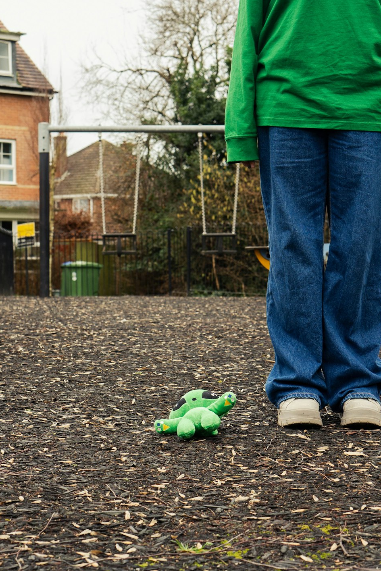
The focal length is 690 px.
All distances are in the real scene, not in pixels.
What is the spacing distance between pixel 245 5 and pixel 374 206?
2.59ft

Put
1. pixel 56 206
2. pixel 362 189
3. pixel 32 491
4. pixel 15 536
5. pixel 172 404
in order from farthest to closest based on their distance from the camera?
pixel 56 206
pixel 172 404
pixel 362 189
pixel 32 491
pixel 15 536

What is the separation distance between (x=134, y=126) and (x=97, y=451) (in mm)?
7302

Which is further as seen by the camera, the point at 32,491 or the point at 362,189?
the point at 362,189

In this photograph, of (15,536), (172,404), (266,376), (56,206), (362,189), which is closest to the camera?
(15,536)

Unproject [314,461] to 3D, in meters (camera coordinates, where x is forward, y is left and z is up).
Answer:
(1.83, -0.33, -0.46)

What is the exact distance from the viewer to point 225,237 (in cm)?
1321

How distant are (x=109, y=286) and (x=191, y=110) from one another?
436cm

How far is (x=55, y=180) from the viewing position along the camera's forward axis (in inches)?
842

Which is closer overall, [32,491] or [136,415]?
[32,491]

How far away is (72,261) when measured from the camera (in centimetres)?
1530

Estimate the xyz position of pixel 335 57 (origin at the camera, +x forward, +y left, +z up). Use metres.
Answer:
(2.20, -0.46, 0.72)

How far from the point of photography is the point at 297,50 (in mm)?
2218

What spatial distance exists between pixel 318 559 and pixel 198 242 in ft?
39.6

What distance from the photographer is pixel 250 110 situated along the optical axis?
227cm

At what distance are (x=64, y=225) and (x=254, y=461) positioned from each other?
906 inches

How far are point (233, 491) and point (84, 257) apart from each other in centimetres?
1605

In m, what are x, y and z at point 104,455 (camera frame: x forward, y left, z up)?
(1.93, 0.24, -0.47)

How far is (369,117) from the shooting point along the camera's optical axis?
217 cm

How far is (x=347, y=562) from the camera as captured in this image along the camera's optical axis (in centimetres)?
124

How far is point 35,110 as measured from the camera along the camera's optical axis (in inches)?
793

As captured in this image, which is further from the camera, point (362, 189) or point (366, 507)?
point (362, 189)

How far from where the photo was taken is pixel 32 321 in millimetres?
5504
